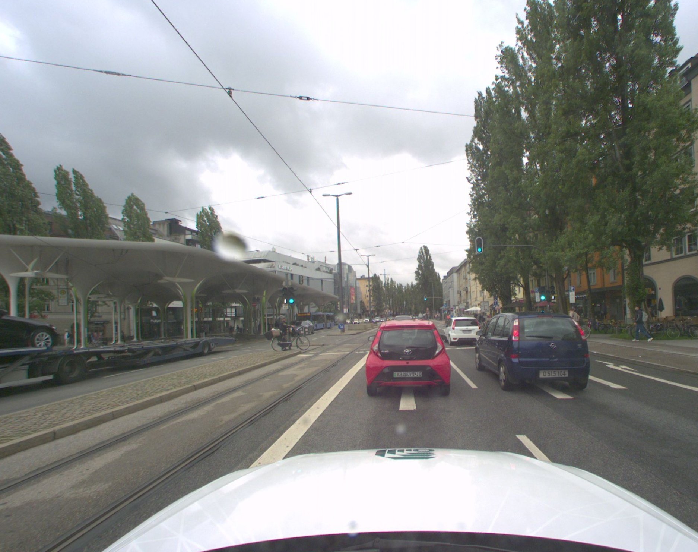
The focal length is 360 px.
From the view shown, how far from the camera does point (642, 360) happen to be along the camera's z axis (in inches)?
393

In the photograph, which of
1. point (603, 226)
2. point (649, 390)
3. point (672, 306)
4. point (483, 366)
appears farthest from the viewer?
point (672, 306)

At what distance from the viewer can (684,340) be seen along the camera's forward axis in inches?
597

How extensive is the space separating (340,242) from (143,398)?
3174 cm

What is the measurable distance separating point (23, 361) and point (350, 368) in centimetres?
833

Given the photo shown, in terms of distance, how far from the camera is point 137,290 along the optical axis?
55.5m

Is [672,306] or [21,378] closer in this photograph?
[21,378]

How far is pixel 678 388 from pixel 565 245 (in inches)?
573

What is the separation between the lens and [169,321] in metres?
79.5

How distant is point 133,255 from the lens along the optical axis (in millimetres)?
29852

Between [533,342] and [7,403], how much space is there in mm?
11017

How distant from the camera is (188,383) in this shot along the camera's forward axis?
8.54 meters

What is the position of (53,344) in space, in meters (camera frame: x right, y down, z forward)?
(-8.22, 1.99, 11.44)

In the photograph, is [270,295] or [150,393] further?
[270,295]

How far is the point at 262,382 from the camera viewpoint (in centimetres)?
880

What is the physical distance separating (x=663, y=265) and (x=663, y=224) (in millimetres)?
12488

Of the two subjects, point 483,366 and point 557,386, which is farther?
point 483,366

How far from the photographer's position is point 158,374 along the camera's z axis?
11705 millimetres

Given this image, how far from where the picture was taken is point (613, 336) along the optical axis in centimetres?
1805

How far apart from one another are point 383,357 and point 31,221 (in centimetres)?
6203

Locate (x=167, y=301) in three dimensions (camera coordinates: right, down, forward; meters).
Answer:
(-29.59, 4.57, 65.54)

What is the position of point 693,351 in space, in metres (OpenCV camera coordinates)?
(12.21, 2.58, 10.97)

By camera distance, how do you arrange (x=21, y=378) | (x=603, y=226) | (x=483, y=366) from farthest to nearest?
(x=603, y=226) > (x=21, y=378) > (x=483, y=366)
